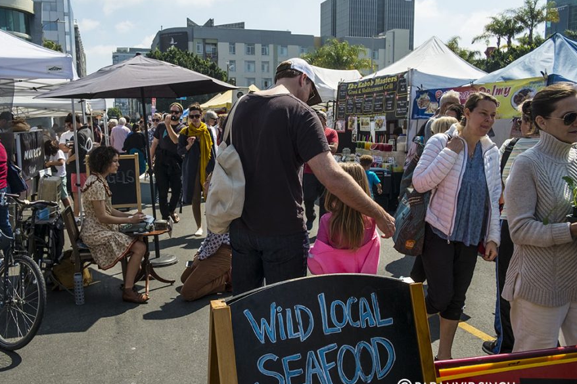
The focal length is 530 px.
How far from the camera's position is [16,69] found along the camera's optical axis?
6.50 m

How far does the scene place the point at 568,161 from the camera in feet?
9.04

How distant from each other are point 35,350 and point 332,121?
41.8ft

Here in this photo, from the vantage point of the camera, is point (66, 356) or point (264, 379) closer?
point (264, 379)

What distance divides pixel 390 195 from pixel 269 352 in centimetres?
869

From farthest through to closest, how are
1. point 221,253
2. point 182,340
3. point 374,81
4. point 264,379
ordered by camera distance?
point 374,81 → point 221,253 → point 182,340 → point 264,379

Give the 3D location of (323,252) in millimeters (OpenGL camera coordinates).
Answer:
(215, -372, -3260)

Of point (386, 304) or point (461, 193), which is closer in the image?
point (386, 304)

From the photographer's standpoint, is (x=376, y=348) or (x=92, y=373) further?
(x=92, y=373)

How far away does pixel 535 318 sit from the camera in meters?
2.75

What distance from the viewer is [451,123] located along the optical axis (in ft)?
14.7

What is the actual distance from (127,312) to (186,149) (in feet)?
11.3

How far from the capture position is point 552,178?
2705mm

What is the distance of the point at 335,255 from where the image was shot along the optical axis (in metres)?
3.25

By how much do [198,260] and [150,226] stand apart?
612 mm

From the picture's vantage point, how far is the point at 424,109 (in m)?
10.6

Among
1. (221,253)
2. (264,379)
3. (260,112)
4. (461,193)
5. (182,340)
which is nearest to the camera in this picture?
(264,379)

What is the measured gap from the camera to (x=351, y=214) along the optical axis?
127 inches

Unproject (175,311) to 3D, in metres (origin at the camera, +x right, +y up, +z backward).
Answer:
(-1.10, -1.16, -5.10)

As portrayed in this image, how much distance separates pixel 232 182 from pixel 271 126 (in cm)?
36

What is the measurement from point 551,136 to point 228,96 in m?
22.5

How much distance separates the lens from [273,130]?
269 cm

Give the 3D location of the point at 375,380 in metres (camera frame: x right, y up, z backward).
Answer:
(0.35, -0.75, -2.11)
